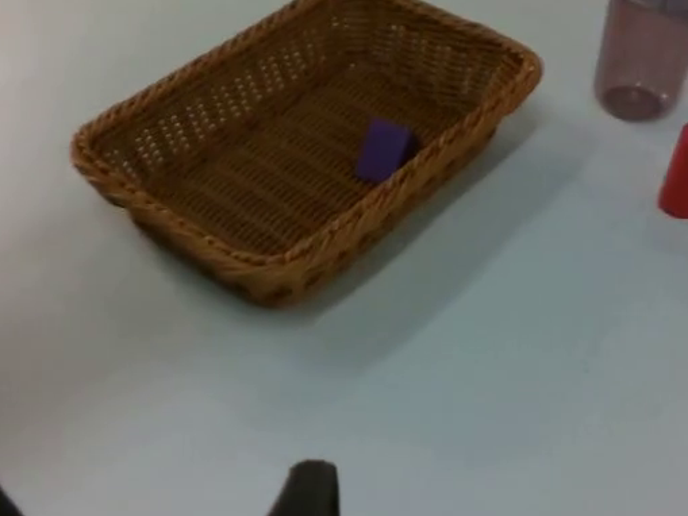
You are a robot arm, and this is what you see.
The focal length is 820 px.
[request] Looking at this photo, what's the depth of the spot at pixel x=426, y=120? (Unit: cm)
[reply] 62.7cm
[request] How far from the spot at pixel x=149, y=419 is the spot at pixel x=426, y=120? (Unit: cm)
[reply] 31.1cm
[request] Tell me which of the spot at pixel x=149, y=419 and the spot at pixel x=637, y=29 is more distant from the lens.
[reply] the spot at pixel x=637, y=29
